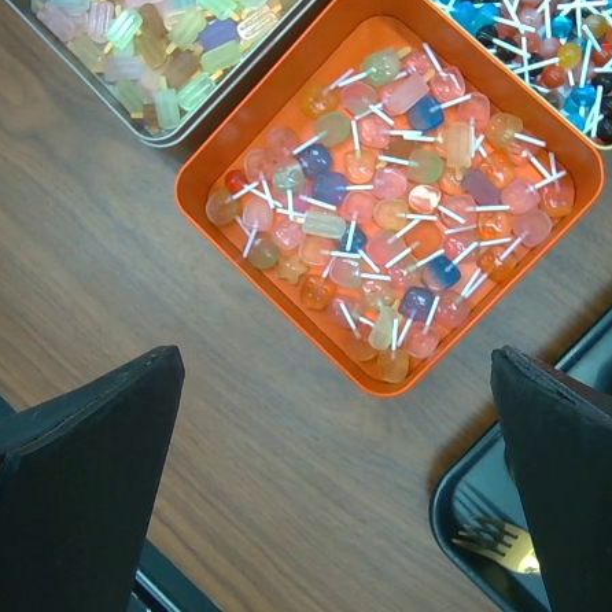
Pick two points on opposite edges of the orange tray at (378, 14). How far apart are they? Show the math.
Physical span ≈ 19.2 cm
Edges: (275, 303), (498, 63)
Span in pixels = √((498 − 275)² + (303 − 63)²) = 328 px
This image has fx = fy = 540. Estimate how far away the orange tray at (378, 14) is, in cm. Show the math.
Distance = focal length × physical span / span in pixels = 540 × 19.2 / 328 = 31.6 cm
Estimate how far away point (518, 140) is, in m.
0.335
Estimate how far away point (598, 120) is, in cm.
32.8
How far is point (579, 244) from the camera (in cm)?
34.2
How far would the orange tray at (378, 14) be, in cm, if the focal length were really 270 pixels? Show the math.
Distance = focal length × physical span / span in pixels = 270 × 19.2 / 328 = 15.8 cm
